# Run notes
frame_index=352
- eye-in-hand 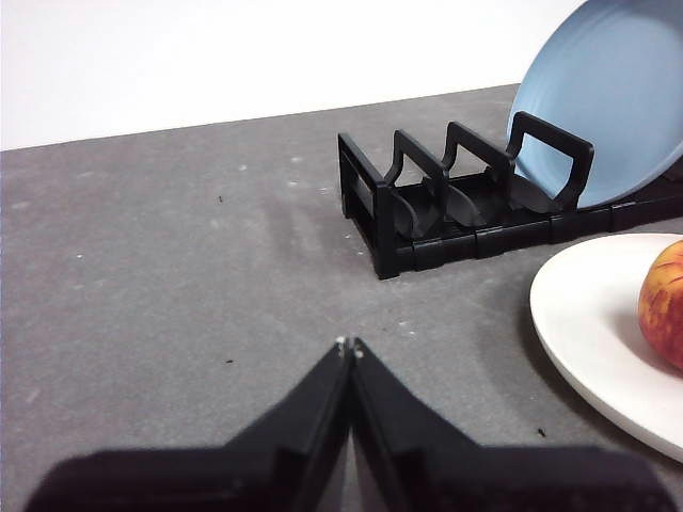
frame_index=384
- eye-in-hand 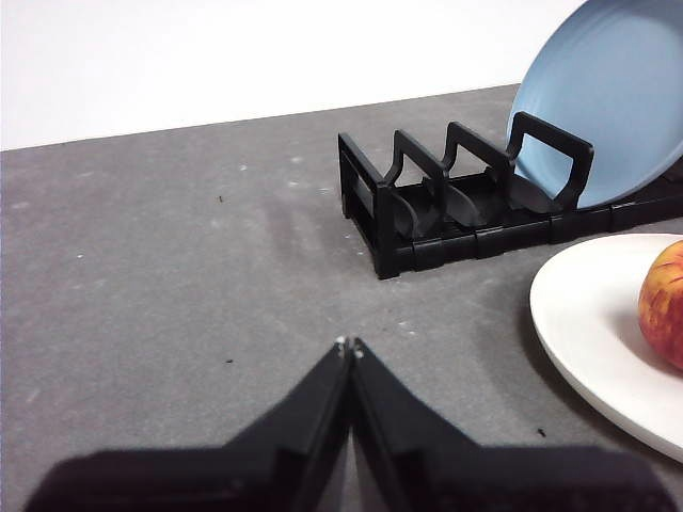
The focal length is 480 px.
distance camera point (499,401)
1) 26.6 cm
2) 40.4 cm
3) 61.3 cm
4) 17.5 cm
1
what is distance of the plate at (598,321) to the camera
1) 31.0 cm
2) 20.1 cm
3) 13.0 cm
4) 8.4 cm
1
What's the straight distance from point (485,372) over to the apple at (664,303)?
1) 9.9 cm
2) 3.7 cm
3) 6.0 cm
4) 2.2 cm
1
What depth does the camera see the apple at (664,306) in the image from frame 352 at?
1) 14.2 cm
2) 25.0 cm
2
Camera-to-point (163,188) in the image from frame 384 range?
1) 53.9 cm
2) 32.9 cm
1
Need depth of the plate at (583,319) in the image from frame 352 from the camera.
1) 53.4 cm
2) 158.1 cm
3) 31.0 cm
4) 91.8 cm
3
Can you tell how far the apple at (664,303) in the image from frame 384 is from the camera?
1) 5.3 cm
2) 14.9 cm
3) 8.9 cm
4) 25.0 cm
4
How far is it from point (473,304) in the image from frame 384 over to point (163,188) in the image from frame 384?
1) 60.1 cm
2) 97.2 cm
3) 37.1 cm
3
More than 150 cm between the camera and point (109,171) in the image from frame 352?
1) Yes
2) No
2
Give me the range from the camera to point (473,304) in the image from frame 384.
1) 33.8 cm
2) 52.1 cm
1
